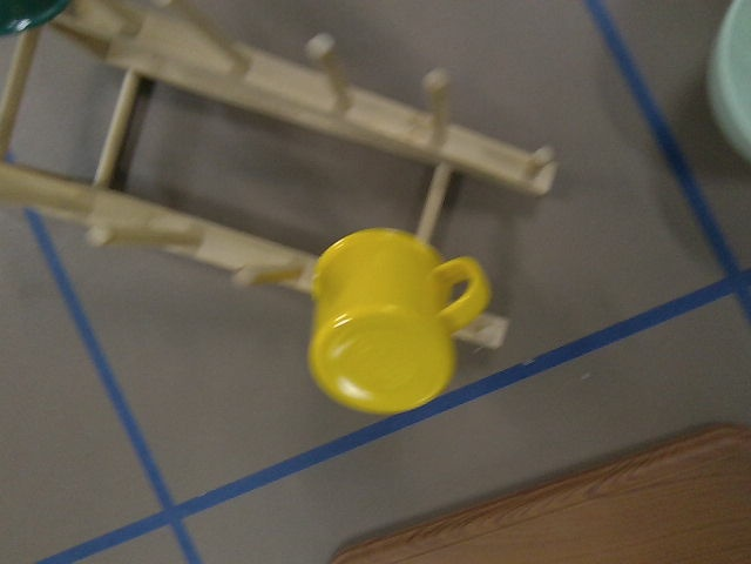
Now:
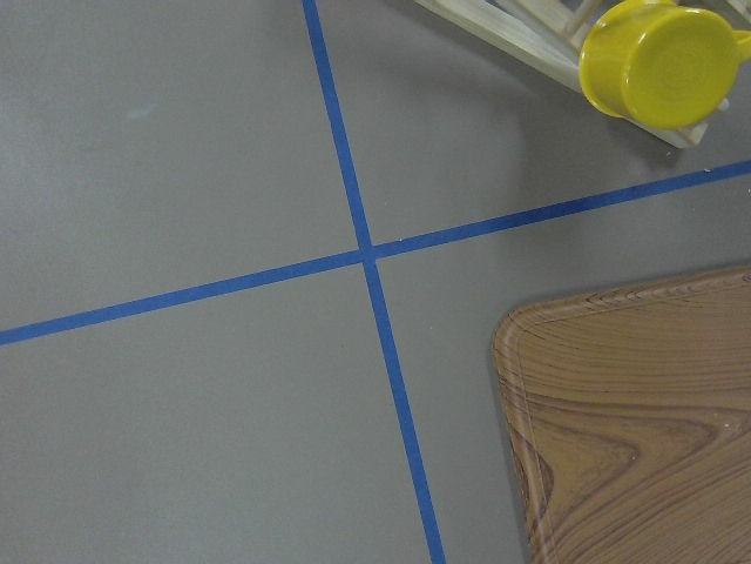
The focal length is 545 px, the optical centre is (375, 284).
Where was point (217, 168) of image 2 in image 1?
[8, 448]
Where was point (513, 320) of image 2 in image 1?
out of view
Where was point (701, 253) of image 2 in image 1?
[539, 458]
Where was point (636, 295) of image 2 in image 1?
[462, 529]
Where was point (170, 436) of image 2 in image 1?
out of view
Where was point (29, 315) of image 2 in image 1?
out of view
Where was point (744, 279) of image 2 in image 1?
[588, 493]
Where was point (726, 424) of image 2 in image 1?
out of view
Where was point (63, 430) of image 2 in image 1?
out of view
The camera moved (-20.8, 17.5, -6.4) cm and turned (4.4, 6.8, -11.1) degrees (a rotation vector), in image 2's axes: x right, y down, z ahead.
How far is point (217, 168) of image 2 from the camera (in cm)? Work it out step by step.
Match in image 1: (8, 448)
Lens distortion: small
Without the rotation = (8, 448) rotated by (-4.4, -6.8, 11.1) degrees = (-138, 423)
Disparity in x = -138 − 217 = -355 px
Pixels from centre = -138 − 375 = -513 px
Depth = (focal length × move right − pixels from centre × move ahead) / disparity = (545 × (-20.8) − (-513) × (-6.4)) / (-355) = (-11336 − 3283.2) / (-355) = -14619.2 / (-355) = 41.2 cm
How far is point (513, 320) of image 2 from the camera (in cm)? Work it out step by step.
Match in image 1: out of view, so can't triangulate
Depth by eye ≈ 39.5 cm
